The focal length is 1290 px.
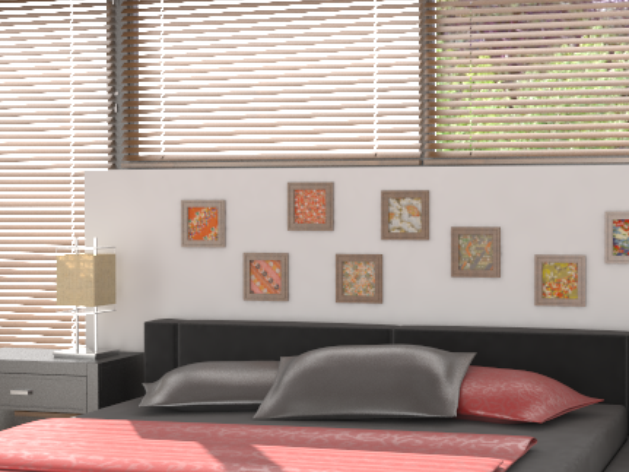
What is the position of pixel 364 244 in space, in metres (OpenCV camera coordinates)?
(0.20, 0.04, 5.27)

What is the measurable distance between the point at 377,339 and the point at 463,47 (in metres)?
1.29

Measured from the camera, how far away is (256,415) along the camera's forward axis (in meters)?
4.51

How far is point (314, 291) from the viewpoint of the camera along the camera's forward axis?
5358mm

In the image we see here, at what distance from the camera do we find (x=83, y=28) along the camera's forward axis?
19.8 feet

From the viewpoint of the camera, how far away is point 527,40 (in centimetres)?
531

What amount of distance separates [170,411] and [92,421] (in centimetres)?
45

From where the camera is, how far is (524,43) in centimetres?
529

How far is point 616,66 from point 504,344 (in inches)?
48.7

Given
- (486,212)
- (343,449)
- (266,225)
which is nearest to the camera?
(343,449)

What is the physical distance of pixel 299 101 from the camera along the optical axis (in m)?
5.65

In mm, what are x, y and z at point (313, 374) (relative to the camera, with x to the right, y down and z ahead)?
(-3, 482, 4525)

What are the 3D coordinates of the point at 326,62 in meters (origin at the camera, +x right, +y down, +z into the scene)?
(0.05, -0.76, 5.68)

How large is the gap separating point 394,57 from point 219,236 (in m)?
1.06

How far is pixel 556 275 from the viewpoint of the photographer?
4.99m

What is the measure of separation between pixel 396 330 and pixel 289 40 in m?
1.48

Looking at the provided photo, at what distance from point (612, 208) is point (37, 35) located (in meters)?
2.84

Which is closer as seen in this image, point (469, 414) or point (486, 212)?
point (469, 414)

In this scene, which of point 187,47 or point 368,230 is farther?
point 187,47

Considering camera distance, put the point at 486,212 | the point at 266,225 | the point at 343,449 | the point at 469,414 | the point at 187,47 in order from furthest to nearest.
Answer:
1. the point at 187,47
2. the point at 266,225
3. the point at 486,212
4. the point at 469,414
5. the point at 343,449

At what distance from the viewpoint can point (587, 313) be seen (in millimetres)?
4949

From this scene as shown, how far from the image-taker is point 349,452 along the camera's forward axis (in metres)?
3.61
